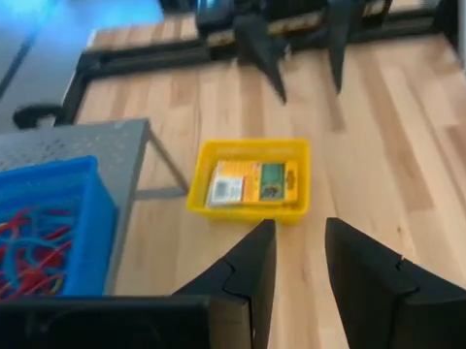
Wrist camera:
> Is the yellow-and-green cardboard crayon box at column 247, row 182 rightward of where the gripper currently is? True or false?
False
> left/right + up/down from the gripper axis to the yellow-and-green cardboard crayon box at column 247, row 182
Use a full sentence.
The sideways and vertical offset from the gripper's axis to the yellow-and-green cardboard crayon box at column 247, row 182 is 5.0 cm left and 9.9 cm down.
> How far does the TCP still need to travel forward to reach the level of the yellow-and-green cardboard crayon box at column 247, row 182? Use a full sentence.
In the gripper's forward direction, the gap from the tips to the yellow-and-green cardboard crayon box at column 247, row 182 measures 30.9 cm.
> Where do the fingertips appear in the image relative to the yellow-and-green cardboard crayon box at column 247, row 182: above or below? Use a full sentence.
In the image, the fingertips are below the yellow-and-green cardboard crayon box at column 247, row 182.
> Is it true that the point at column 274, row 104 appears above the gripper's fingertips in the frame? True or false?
True.
